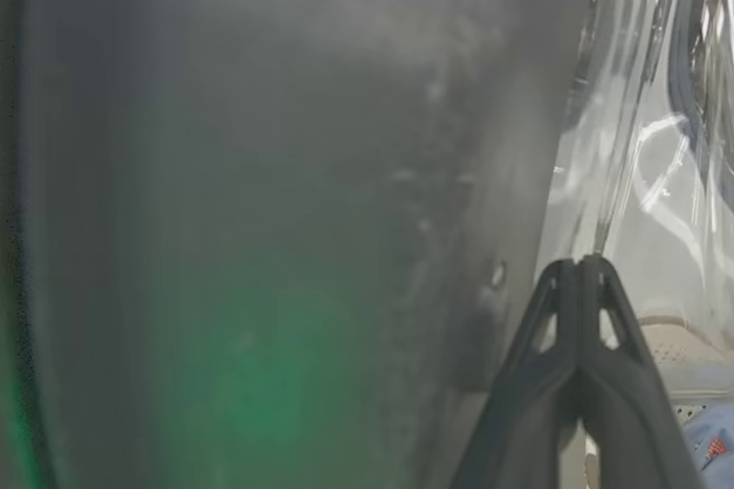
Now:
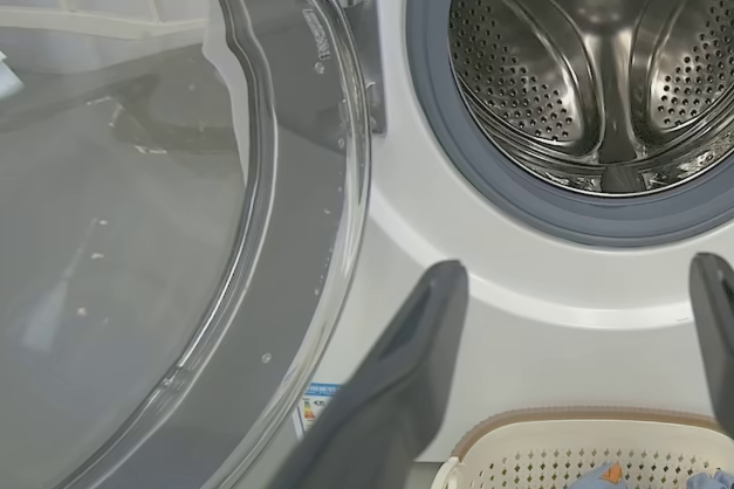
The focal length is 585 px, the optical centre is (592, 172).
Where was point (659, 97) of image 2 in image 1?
out of view
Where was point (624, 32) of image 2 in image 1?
out of view
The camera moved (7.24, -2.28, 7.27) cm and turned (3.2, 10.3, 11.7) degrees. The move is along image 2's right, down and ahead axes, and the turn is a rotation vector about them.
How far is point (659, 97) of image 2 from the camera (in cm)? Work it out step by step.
Same point in image 1: out of view, so can't triangulate
Depth ≈ 74.3 cm
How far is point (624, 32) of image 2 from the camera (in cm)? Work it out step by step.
Same point in image 1: out of view, so can't triangulate
Depth ≈ 71.9 cm
